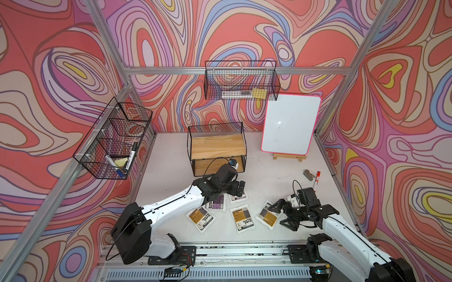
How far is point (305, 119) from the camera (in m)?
0.956
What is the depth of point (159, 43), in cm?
83.5
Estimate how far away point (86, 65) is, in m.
0.686
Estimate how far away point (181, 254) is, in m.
0.744
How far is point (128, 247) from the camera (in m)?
0.405
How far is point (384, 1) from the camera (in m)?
0.707
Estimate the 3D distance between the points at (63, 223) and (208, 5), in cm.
99.6
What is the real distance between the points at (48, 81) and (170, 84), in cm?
53.3
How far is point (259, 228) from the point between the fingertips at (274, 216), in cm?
9.4
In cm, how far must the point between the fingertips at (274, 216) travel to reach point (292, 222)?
9.9
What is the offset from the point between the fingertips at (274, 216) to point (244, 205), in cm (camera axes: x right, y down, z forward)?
-13.7, -3.0, 7.2
